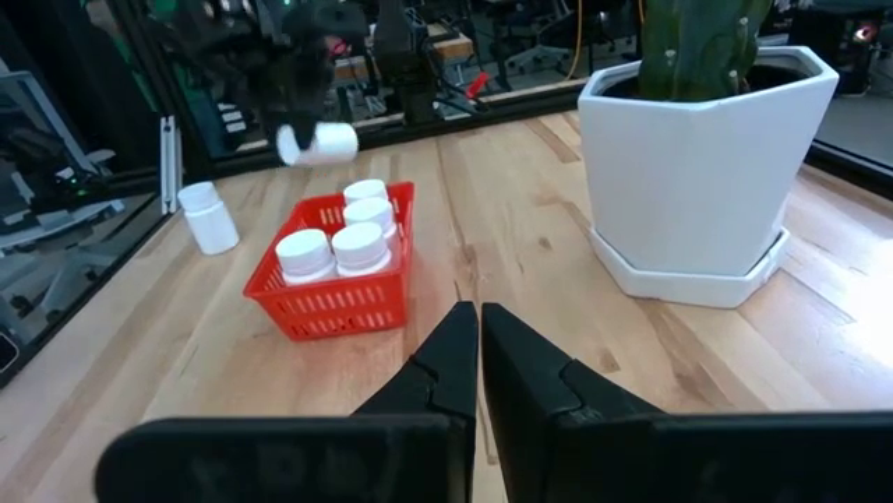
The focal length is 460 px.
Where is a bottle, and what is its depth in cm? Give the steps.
Position in the image: (212, 225)
Opposite edges: (191, 185), (224, 250)
Apparent span = √((224 - 191)² + (250 - 185)²) = 73 px
True span ≈ 7.6 cm
Depth = focal length × true span / apparent span = 460 × 7.6 / 73 = 47.9 cm
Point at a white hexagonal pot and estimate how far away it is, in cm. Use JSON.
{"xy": [692, 162], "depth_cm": 24.5}
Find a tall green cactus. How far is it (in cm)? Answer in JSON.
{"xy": [699, 32], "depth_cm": 24.4}
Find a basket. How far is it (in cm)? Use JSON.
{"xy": [342, 306], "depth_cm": 31.5}
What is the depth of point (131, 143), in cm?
292.9
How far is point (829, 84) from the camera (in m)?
0.23
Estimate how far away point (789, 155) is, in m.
0.25
